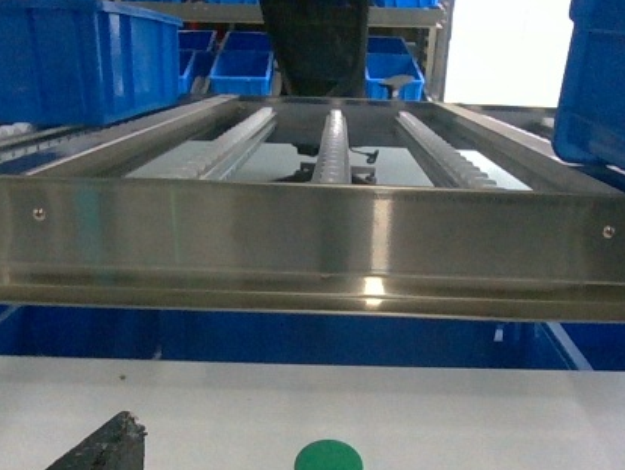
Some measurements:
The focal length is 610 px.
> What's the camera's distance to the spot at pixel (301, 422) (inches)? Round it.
18in or so.
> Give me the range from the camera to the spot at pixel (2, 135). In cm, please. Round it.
Roughly 88cm.
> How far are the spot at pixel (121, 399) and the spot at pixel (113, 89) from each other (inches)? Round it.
~25in
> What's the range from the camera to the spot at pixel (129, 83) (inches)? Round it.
It's roughly 41in from the lens.
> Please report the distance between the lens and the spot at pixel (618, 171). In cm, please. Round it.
Somewhere near 52cm.
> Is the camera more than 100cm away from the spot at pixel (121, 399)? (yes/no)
no
